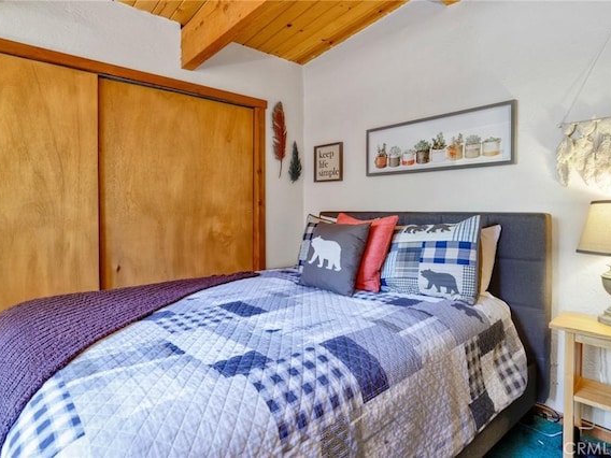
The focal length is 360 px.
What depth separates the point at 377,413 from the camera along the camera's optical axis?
991 millimetres

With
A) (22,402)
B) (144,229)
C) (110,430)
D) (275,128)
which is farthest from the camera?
(275,128)

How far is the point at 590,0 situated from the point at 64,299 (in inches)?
109

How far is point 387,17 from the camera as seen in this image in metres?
2.54

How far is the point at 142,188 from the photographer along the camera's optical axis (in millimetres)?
2294

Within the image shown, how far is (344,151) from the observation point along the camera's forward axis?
2867mm

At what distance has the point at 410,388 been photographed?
110 cm

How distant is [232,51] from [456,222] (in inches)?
79.4

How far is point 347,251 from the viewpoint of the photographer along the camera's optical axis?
1.82 m

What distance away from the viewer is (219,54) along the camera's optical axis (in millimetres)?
2626

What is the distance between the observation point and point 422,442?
3.60ft

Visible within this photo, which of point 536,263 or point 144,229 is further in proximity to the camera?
point 144,229

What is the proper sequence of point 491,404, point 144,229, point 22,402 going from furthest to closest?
point 144,229 > point 491,404 > point 22,402

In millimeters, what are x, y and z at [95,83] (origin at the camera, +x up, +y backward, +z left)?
(851, -2070, 1229)

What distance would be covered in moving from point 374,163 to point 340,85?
748mm

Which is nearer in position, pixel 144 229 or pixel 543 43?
pixel 543 43

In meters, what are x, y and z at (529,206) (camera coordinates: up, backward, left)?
(0.12, -1.94, -1.19)

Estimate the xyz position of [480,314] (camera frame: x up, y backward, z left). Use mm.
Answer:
(-374, -1596, -762)

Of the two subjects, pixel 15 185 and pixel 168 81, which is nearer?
pixel 15 185

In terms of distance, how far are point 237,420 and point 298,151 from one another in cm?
264

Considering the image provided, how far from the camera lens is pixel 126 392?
2.51 feet

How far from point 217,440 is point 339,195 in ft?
7.79

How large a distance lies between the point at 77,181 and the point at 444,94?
225 cm
